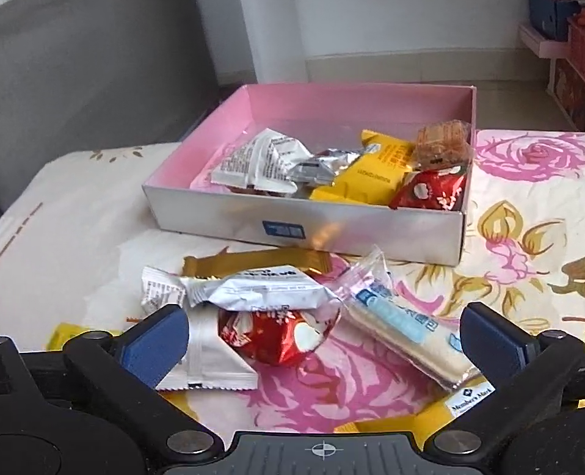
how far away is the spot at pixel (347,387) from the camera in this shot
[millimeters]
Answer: 246
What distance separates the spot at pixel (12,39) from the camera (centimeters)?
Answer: 53.7
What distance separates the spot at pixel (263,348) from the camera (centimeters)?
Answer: 26.2
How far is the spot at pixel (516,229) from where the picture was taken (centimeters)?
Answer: 31.1
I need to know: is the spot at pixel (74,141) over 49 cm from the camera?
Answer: Yes.
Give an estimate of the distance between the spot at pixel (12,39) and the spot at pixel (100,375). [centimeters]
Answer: 67.5
